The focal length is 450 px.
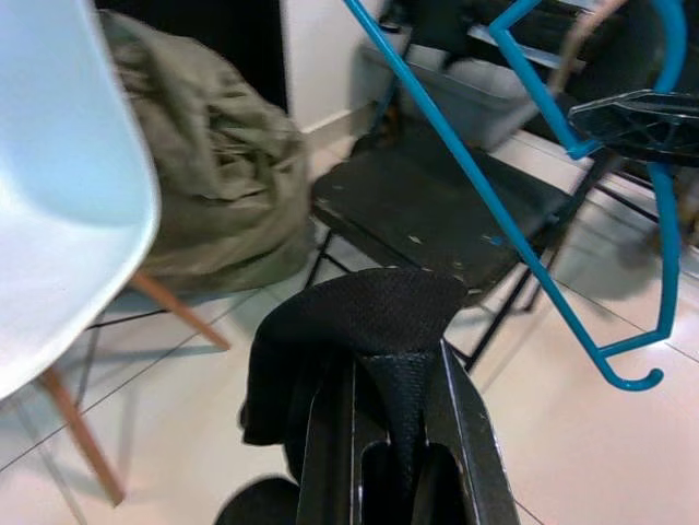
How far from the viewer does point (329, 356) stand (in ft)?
0.27

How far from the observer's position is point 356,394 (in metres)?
0.08

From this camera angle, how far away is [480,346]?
810 mm

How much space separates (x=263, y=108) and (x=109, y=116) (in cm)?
35.8

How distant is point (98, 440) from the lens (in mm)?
829

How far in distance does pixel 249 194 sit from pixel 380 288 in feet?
2.73

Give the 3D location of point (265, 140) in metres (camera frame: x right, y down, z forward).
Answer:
(-0.162, -0.231, 0.849)

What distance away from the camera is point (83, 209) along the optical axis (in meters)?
0.57

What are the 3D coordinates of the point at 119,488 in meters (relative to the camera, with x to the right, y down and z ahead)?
(-0.404, 0.400, 0.769)

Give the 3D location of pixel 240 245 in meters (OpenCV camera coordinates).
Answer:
(-0.214, -0.029, 0.864)

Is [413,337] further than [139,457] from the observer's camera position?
No

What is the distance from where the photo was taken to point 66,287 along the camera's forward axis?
56.3cm

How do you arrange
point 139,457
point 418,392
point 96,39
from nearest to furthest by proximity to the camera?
point 418,392
point 96,39
point 139,457

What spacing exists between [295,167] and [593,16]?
0.56 m

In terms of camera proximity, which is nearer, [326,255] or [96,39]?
[96,39]

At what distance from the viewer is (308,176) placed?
944 millimetres

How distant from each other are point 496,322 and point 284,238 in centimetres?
44.1

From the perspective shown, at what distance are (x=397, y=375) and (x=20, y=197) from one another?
2.273 ft

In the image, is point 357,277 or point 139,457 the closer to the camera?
point 357,277

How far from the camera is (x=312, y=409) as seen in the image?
0.08m

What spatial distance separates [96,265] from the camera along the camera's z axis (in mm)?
575

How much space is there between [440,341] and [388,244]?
66.4 cm

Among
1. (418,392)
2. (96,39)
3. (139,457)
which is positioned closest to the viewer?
(418,392)
